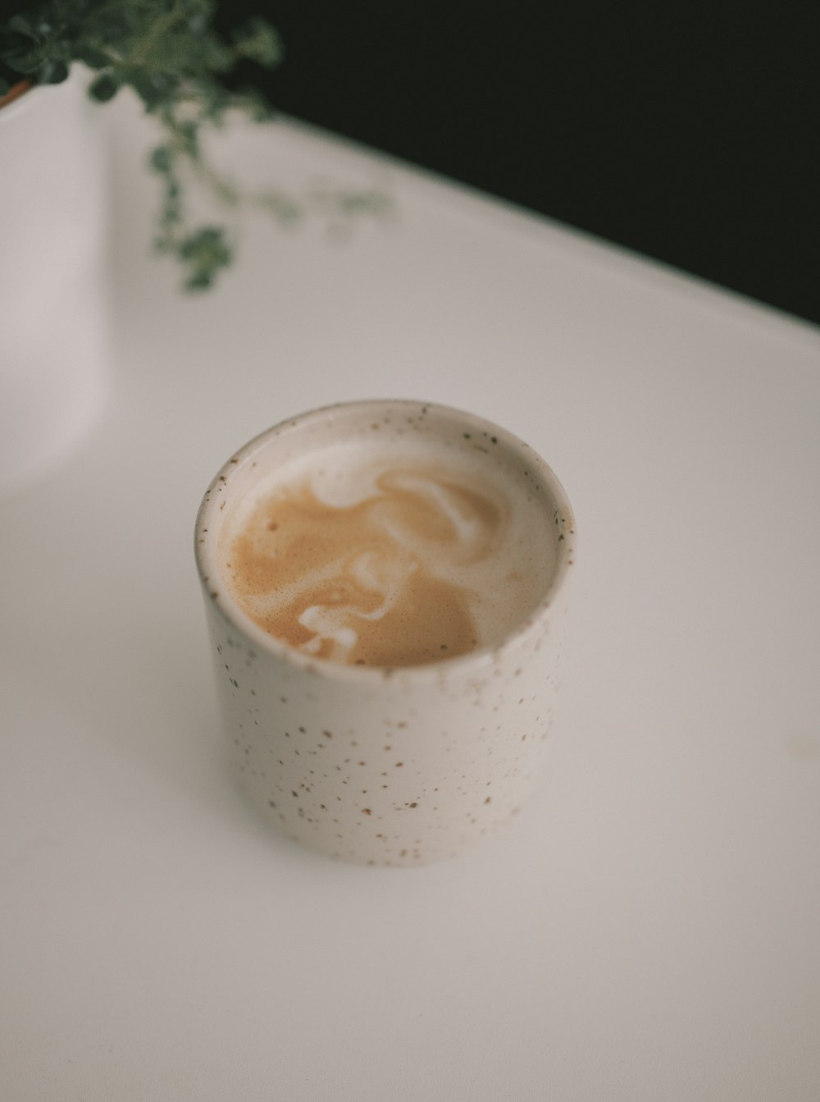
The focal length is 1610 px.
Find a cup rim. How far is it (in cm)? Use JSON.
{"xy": [379, 672], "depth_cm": 32.0}
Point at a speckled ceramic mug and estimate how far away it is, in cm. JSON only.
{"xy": [386, 717], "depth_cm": 32.6}
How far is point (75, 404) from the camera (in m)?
0.46
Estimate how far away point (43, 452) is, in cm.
45.9
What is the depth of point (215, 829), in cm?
38.6
